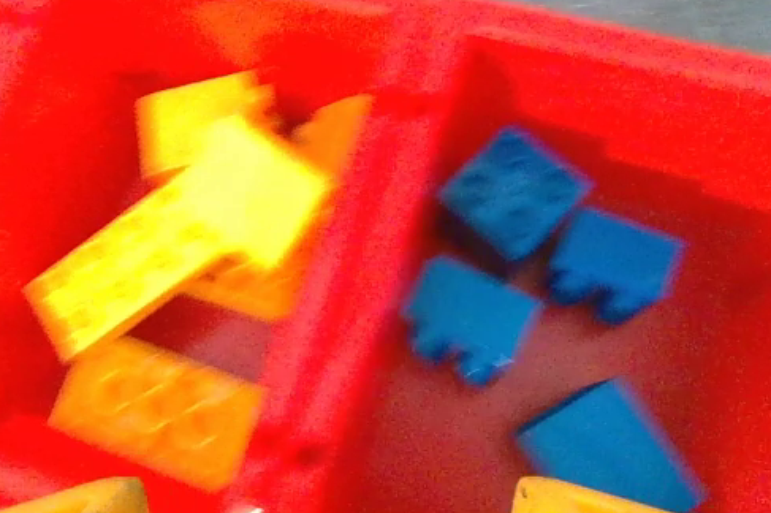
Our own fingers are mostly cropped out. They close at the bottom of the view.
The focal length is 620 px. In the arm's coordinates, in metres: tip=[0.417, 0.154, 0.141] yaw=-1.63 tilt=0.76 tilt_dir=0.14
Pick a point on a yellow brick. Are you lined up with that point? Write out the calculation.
Yellow brick: at (136, 399)
Going straight down, the gripper lands at: (395, 479)
Error right in the image ≈ -0.082 m
Error up in the image ≈ 0.025 m
Image right, in the arm's axes = (cos(yaw), sin(yaw)) = (cos(-1.63), sin(-1.63)) = (-0.059, -0.998)
Image up, in the arm's axes = (-sin(yaw), cos(yaw)) = (0.998, -0.059)
Move = error right × image right + error up × image up = -0.082 × (-0.059, -0.998) + 0.025 × (0.998, -0.059) = (0.030, 0.080) m
Target = tip + move = (0.417, 0.154) + (0.030, 0.080) = (0.447, 0.234) m
Distance to move = √(0.030² + 0.080²) = 0.085 m
Lined up (within 0.02 m)? 0.085 ≥ 0.02, so no
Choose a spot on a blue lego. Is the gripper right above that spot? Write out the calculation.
Blue lego: at (464, 312)
Going straight down, the gripper lands at: (395, 479)
Error right in the image ≈ 0.024 m
Error up in the image ≈ 0.045 m
Image right, in the arm's axes = (cos(yaw), sin(yaw)) = (cos(-1.63), sin(-1.63)) = (-0.059, -0.998)
Image up, in the arm's axes = (-sin(yaw), cos(yaw)) = (0.998, -0.059)
Move = error right × image right + error up × image up = 0.024 × (-0.059, -0.998) + 0.045 × (0.998, -0.059) = (0.043, -0.027) m
Target = tip + move = (0.417, 0.154) + (0.043, -0.027) = (0.460, 0.127) m
Distance to move = √(0.043² + (-0.027)²) = 0.051 m
Lined up (within 0.02 m)? 0.051 ≥ 0.02, so no
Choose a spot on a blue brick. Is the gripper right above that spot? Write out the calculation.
Blue brick: at (615, 263)
Going straight down, the gripper lands at: (395, 479)
Error right in the image ≈ 0.069 m
Error up in the image ≈ 0.061 m
Image right, in the arm's axes = (cos(yaw), sin(yaw)) = (cos(-1.63), sin(-1.63)) = (-0.059, -0.998)
Image up, in the arm's axes = (-sin(yaw), cos(yaw)) = (0.998, -0.059)
Move = error right × image right + error up × image up = 0.069 × (-0.059, -0.998) + 0.061 × (0.998, -0.059) = (0.057, -0.072) m
Target = tip + move = (0.417, 0.154) + (0.057, -0.072) = (0.474, 0.082) m
Distance to move = √(0.057² + (-0.072)²) = 0.092 m
Lined up (within 0.02 m)? 0.092 ≥ 0.02, so no
